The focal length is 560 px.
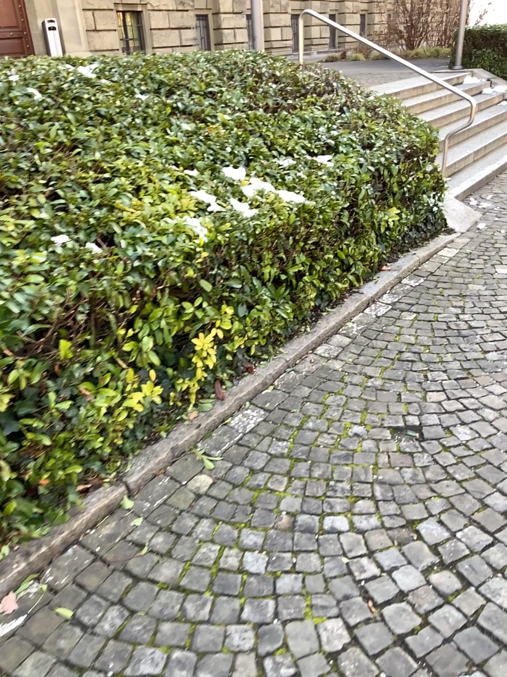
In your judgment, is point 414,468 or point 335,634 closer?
point 335,634

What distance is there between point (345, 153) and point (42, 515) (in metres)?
2.92

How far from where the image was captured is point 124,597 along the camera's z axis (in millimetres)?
1795

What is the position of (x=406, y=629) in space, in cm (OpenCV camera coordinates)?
(45, 87, 163)

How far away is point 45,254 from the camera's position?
6.80ft

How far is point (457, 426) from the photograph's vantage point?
2.47 meters

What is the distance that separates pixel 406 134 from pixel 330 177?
4.43 feet

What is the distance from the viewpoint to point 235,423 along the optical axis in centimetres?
261

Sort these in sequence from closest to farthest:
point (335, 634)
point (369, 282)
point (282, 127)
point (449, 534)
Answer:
1. point (335, 634)
2. point (449, 534)
3. point (282, 127)
4. point (369, 282)

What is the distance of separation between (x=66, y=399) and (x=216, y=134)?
6.41 ft

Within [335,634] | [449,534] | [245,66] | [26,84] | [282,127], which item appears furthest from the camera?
[245,66]

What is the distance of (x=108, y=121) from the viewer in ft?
9.59

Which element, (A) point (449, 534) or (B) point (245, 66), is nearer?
(A) point (449, 534)

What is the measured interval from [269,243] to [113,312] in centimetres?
108

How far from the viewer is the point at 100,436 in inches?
86.4

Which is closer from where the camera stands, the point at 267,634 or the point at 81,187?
the point at 267,634

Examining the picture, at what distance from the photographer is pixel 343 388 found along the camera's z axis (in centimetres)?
284

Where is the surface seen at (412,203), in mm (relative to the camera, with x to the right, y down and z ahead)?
(1266, -1010, 4426)

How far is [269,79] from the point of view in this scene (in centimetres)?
438

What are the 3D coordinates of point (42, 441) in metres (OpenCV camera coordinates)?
(-0.74, 0.39, 1.98)

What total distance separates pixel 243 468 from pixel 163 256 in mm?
960

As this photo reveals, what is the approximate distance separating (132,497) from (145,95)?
2.37 meters

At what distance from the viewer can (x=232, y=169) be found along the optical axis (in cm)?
312
